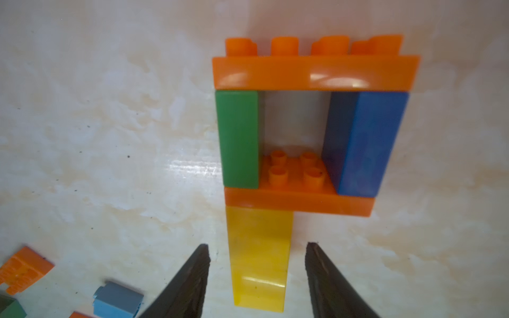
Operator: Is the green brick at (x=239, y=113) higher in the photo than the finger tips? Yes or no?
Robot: yes
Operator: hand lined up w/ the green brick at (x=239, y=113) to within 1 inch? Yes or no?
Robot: no
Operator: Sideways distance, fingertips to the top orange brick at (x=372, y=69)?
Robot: 1.4 inches right
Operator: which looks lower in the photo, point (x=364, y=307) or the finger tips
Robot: point (x=364, y=307)
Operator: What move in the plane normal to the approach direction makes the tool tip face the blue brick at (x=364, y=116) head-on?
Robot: 1.5 inches right, 2.8 inches up
